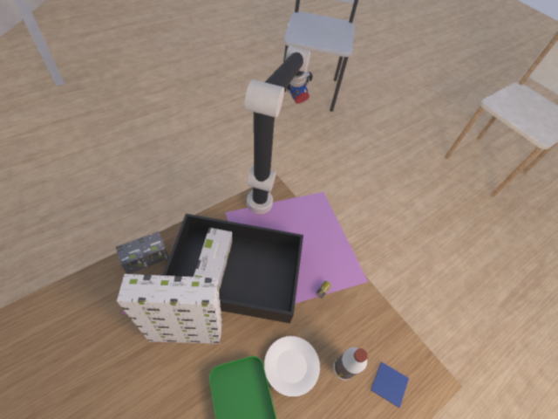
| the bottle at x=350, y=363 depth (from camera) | 0.84 m |
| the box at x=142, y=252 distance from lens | 1.01 m |
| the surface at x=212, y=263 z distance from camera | 1.01 m |
